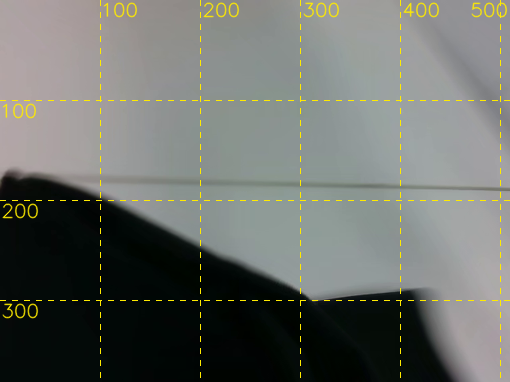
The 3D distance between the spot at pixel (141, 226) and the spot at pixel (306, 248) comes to 16.2 cm.
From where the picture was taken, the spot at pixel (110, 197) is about 36.8 cm away.
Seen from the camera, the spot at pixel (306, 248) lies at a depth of 45.2 cm.
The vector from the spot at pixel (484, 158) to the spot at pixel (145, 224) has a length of 68.1 cm.
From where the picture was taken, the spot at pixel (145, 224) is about 36.7 cm away.
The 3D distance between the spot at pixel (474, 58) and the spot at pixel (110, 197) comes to 81.7 cm.
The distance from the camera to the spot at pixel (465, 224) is 65.7 cm.
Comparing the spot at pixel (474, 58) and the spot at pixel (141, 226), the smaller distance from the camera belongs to the spot at pixel (141, 226).
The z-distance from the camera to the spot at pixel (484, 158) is 84.2 cm.
